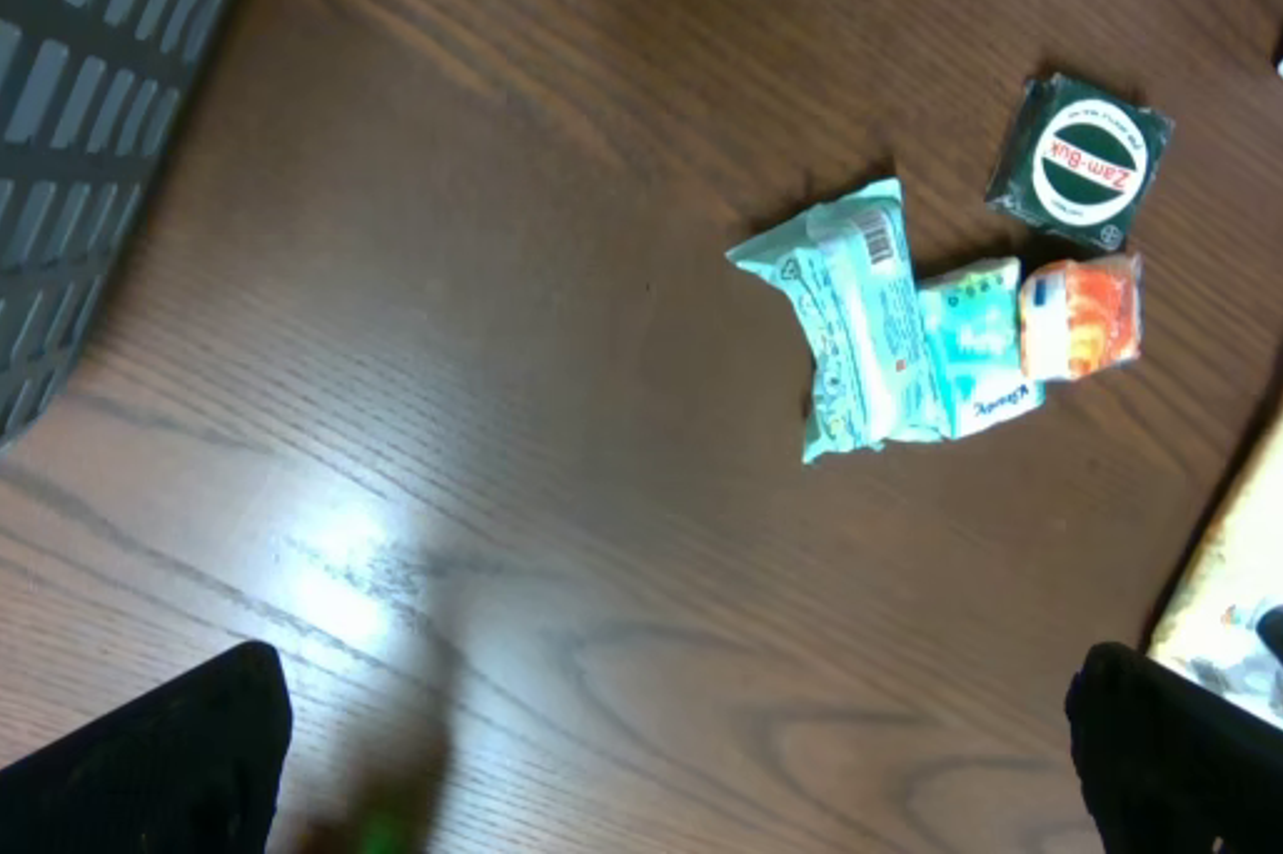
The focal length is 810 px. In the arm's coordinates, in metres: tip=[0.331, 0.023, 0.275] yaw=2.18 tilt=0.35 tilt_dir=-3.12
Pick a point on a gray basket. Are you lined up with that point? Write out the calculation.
Gray basket: at (36, 51)
Spot straight below the gripper: (546, 375)
Error right in the image ≈ -0.132 m
Error up in the image ≈ 0.101 m
Image right, in the arm's axes = (cos(yaw), sin(yaw)) = (cos(2.18), sin(2.18)) = (-0.572, 0.820)
Image up, in the arm's axes = (-sin(yaw), cos(yaw)) = (-0.820, -0.572)
Move = error right · image right + error up · image up = -0.132 · (-0.572, 0.820) + 0.101 · (-0.820, -0.572) = (-0.007, -0.166) m
Goal = tip + move = (0.331, 0.023) + (-0.007, -0.166) = (0.324, -0.143) m
Length of the move = √((-0.007)² + (-0.166)²) = 0.166 m
Lined up (within 0.02 m)? 0.166 ≥ 0.02, so no
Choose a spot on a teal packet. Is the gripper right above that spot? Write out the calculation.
Teal packet: at (829, 255)
Spot straight below the gripper: (546, 375)
Error right in the image ≈ 0.119 m
Error up in the image ≈ 0.055 m
Image right, in the arm's axes = (cos(yaw), sin(yaw)) = (cos(2.18), sin(2.18)) = (-0.572, 0.820)
Image up, in the arm's axes = (-sin(yaw), cos(yaw)) = (-0.820, -0.572)
Move = error right · image right + error up · image up = 0.119 · (-0.572, 0.820) + 0.055 · (-0.820, -0.572) = (-0.113, 0.066) m
Goal = tip + move = (0.331, 0.023) + (-0.113, 0.066) = (0.218, 0.089) m
Length of the move = √((-0.113)² + 0.066²) = 0.131 m
Lined up (within 0.02 m)? 0.131 ≥ 0.02, so no
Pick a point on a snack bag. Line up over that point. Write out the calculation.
Snack bag: at (1079, 295)
Spot straight below the gripper: (546, 375)
Error right in the image ≈ 0.228 m
Error up in the image ≈ 0.040 m
Image right, in the arm's axes = (cos(yaw), sin(yaw)) = (cos(2.18), sin(2.18)) = (-0.572, 0.820)
Image up, in the arm's axes = (-sin(yaw), cos(yaw)) = (-0.820, -0.572)
Move = error right · image right + error up · image up = 0.228 · (-0.572, 0.820) + 0.040 · (-0.820, -0.572) = (-0.163, 0.164) m
Goal = tip + move = (0.331, 0.023) + (-0.163, 0.164) = (0.168, 0.187) m
Length of the move = √((-0.163)² + 0.164²) = 0.231 m
Lined up before the move (within 0.02 m)? 0.231 ≥ 0.02, so no
